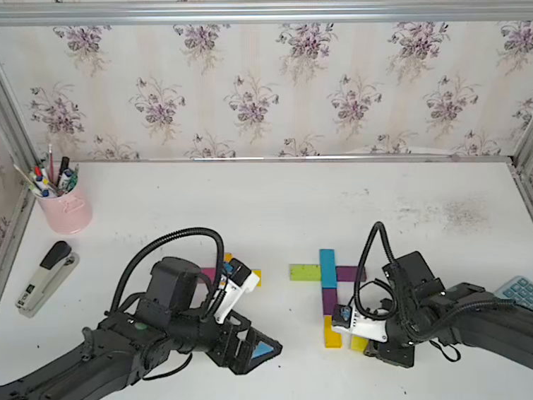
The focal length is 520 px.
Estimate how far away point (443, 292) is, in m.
0.70
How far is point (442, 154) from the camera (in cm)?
128.5
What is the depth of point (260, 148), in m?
1.25
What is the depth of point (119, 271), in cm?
67.4
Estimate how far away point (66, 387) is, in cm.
50.8
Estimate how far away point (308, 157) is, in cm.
128.4
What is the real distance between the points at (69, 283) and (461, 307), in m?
0.75
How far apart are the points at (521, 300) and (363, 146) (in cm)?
50.6
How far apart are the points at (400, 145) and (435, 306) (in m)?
0.68
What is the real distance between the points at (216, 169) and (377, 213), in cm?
40.3
